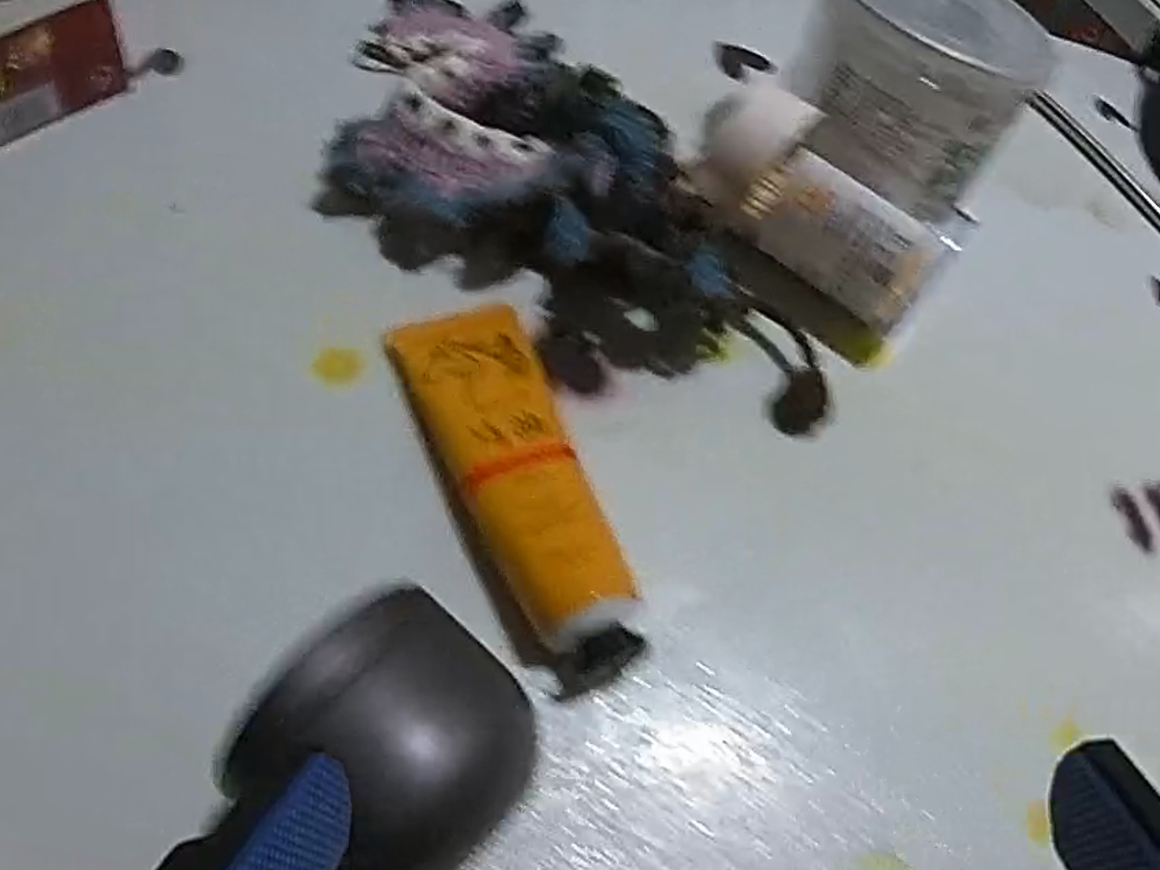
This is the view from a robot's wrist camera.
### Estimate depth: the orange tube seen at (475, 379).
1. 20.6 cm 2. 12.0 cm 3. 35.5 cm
1

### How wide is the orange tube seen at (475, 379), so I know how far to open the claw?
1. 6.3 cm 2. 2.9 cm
2

